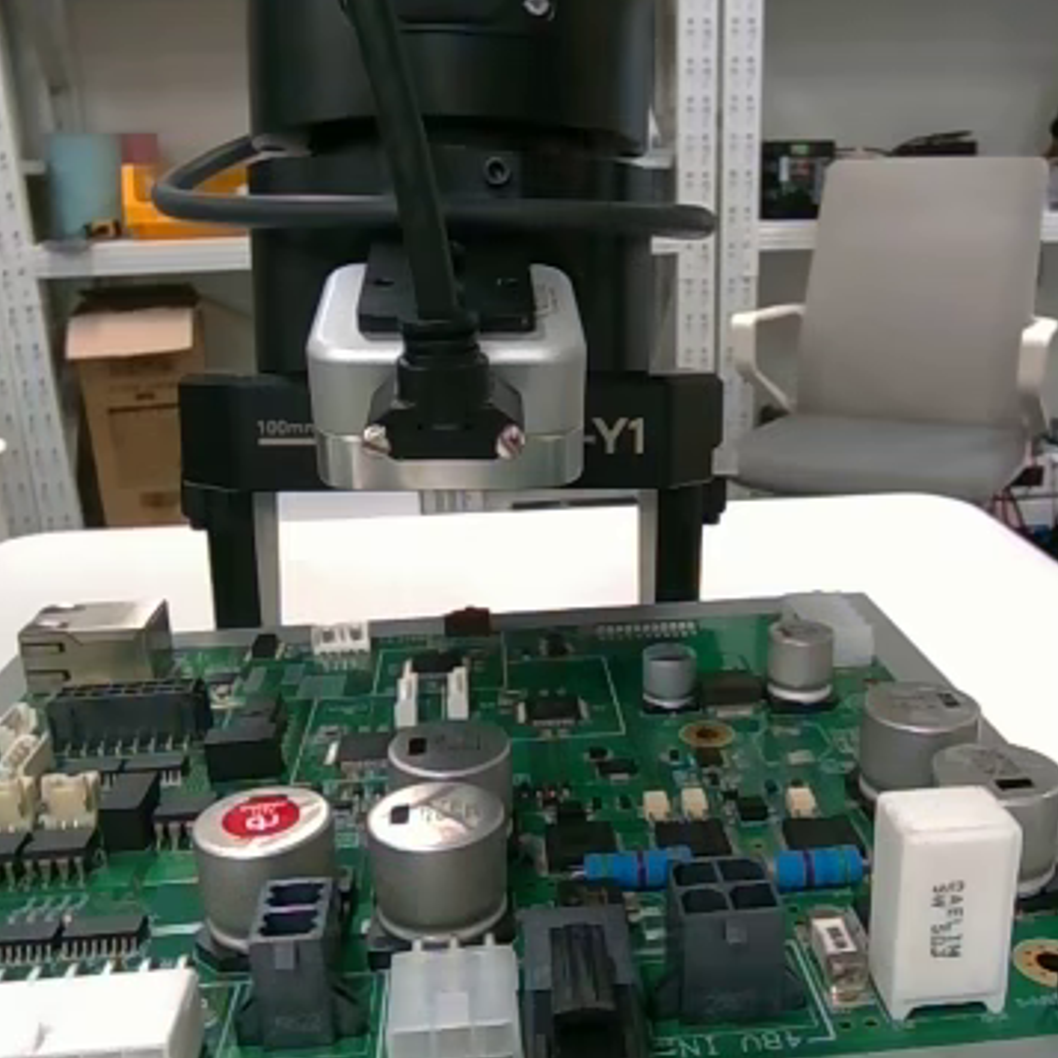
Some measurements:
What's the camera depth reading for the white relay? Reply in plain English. The white relay sits 0.130 metres from the camera.
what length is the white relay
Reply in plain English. At full length, the white relay measures close to 0.025 metres.
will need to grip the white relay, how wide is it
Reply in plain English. Measured across, the white relay comes to 0.017 metres.
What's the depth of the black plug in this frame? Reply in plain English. The camera sees the black plug at a depth of 0.122 metres.
